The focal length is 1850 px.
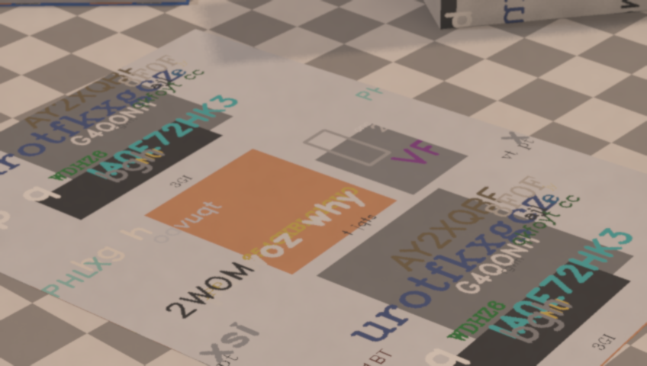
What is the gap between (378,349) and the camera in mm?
651

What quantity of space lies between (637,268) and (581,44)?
19.7 cm

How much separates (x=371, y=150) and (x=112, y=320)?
16.0 cm

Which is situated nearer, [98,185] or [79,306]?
[79,306]

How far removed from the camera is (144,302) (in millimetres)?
680

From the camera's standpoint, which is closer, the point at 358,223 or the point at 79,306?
the point at 79,306

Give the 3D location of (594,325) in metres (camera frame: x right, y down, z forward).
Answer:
(0.097, 0.051, 0.662)

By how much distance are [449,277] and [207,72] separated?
20.4cm

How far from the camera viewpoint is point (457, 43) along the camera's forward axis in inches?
34.26

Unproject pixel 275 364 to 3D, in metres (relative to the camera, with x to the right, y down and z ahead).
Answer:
(-0.017, 0.063, 0.644)

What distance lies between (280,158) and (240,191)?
3.1cm

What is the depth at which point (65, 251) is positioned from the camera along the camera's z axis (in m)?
0.712

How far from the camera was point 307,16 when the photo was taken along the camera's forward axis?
90.0 cm

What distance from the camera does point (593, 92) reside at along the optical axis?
2.703ft

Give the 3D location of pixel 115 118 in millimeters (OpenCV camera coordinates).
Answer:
(-91, -28, 808)

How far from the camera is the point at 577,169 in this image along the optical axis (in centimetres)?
76.2

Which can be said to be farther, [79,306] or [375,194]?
[375,194]

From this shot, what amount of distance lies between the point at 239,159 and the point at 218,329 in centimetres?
12.7

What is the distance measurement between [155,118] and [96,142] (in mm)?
32

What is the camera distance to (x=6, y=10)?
0.911m

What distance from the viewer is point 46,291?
0.687m
